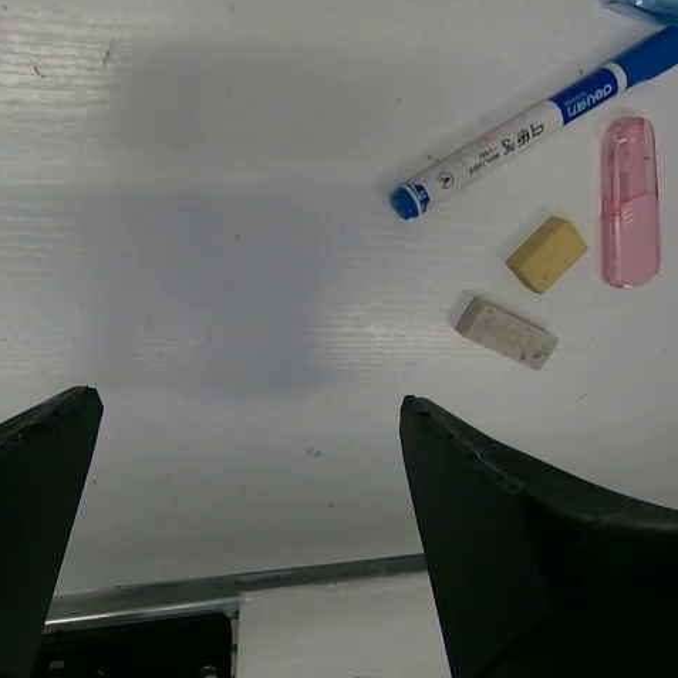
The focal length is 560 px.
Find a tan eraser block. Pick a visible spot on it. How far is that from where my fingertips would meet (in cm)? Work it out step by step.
Where the fingertips would meet: at (245, 404), depth: about 14.9 cm
Tan eraser block: at (555, 248), depth: about 27.0 cm
Forward = object depth - fingertip depth = 27.0 - 14.9 = 12.1 cm
Right of the fingertips: about 14.5 cm
Down from the fingertips: about -6.2 cm
Distance = sqrt(forward^2 + right^2 + down^2) = sqrt(12.1^2 + 14.5^2 + (-6.2)^2) = 19.9 cm
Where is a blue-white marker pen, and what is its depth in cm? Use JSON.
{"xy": [658, 53], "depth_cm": 24.1}
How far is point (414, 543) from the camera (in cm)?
34.8
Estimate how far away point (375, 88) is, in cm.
23.4
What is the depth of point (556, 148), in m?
0.260
